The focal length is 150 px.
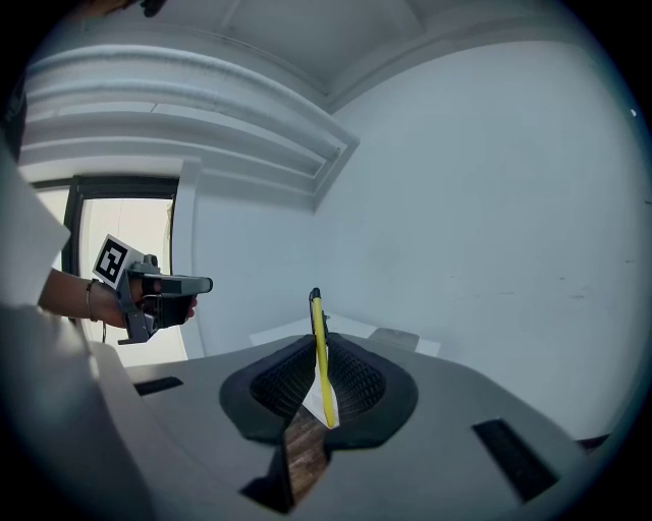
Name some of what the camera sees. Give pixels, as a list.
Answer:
- thin yellow utility knife (316, 316)

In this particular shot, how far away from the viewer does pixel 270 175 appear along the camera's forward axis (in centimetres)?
105.7

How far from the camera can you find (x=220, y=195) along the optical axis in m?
0.829

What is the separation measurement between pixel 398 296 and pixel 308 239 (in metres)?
0.823

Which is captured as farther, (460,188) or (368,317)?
(368,317)

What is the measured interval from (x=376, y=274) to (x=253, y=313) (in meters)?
0.853

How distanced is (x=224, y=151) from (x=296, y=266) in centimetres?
100.6

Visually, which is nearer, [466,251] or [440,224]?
[466,251]

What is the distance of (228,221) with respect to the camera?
871 millimetres

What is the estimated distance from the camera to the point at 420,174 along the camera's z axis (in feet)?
2.291

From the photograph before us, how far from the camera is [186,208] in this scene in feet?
2.181

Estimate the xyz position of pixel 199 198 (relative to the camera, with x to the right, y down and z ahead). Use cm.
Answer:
(-76.9, -36.1, 73.9)

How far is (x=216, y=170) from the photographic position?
0.798 m

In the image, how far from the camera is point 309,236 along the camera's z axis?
128.9 cm

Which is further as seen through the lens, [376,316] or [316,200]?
[316,200]

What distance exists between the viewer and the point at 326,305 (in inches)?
48.72

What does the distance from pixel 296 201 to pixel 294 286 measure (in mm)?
687

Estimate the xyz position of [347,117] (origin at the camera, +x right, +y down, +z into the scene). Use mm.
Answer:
(179, -1184, 1016)
